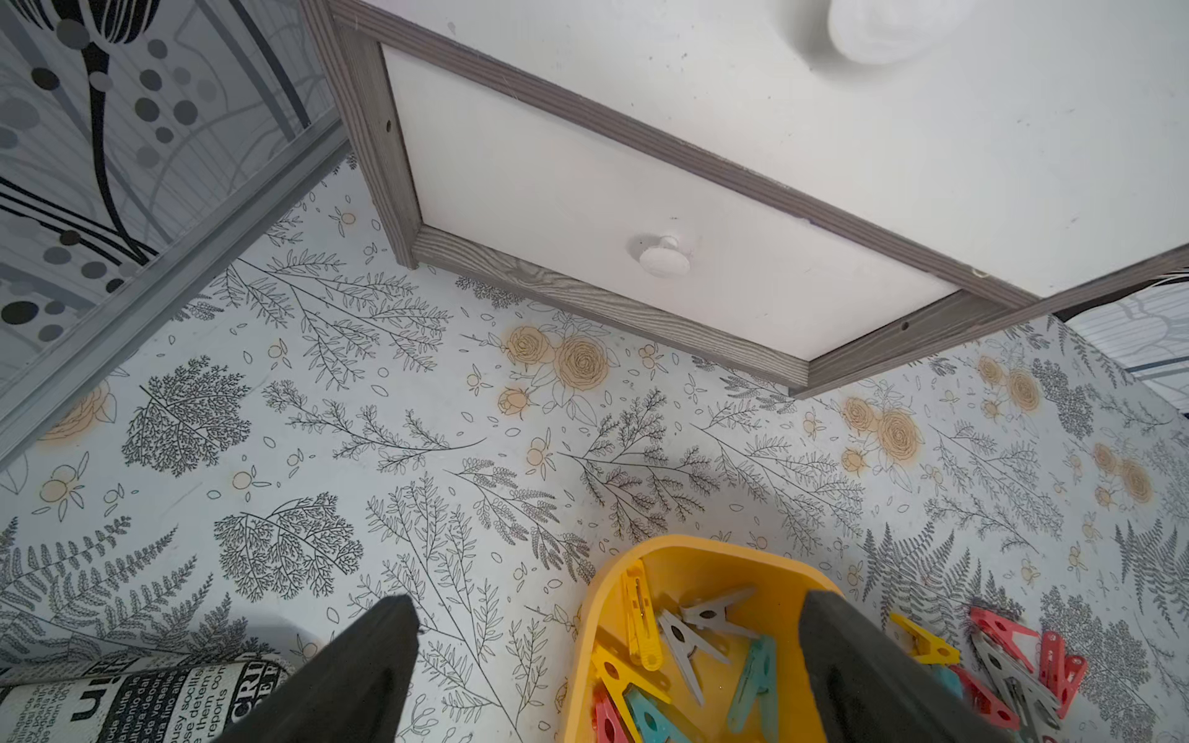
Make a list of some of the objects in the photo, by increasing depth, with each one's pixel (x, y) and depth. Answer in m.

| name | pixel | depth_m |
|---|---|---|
| white wooden drawer cabinet | [715, 181] | 0.162 |
| plastic clothespin | [644, 641] | 0.249 |
| plastic clothespin | [616, 675] | 0.250 |
| plastic clothespin | [682, 641] | 0.262 |
| plastic clothespin | [757, 682] | 0.266 |
| plastic clothespin | [711, 615] | 0.276 |
| plastic clothespin | [930, 649] | 0.302 |
| plastic clothespin | [984, 701] | 0.305 |
| plastic clothespin | [1015, 685] | 0.313 |
| plastic clothespin | [1001, 630] | 0.323 |
| plastic clothespin | [1052, 659] | 0.328 |
| plastic clothespin | [1075, 667] | 0.330 |

